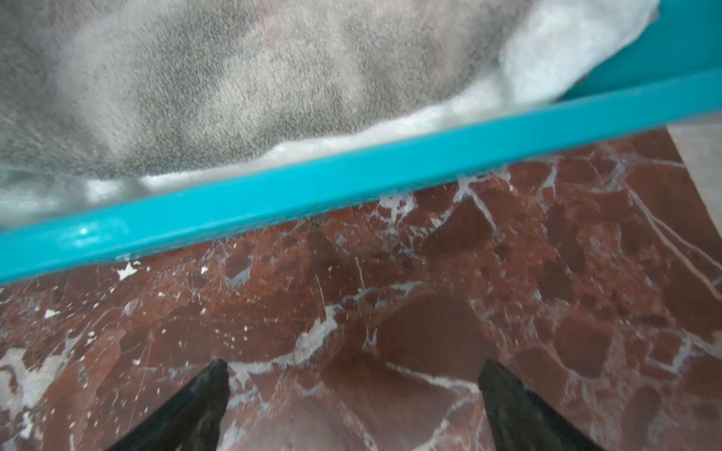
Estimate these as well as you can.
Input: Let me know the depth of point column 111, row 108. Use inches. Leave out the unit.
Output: 4.5
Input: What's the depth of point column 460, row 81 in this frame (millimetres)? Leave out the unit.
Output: 131
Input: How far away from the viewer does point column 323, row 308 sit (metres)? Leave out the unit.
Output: 0.163
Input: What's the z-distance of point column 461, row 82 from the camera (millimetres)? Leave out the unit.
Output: 131
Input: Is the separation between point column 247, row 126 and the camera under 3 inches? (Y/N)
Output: N
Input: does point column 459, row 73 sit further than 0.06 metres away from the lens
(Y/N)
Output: Y
